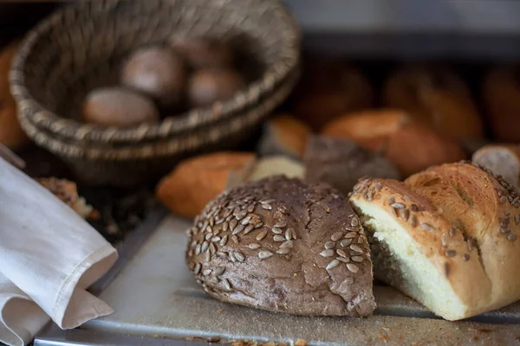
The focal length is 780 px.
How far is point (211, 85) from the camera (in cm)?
85.5
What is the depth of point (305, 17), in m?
1.063
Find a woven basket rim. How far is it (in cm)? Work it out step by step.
Pixel: (151, 149)
Edge pixels: (55, 154), (296, 81)
Apparent size = √((296 − 55)² + (154 − 81)²) = 252 px
Physical size ≈ 25.4 cm
Distance from the camera = focal length × physical size / apparent size = 780 × 25.4 / 252 = 78.6 cm
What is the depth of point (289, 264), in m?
0.619
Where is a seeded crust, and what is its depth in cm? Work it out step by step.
Pixel: (283, 250)
Edge pixels: (190, 229), (370, 271)
Apparent size = √((370 − 190)² + (271 − 229)²) = 185 px
Physical size ≈ 14.9 cm
Distance from the camera = focal length × physical size / apparent size = 780 × 14.9 / 185 = 62.8 cm
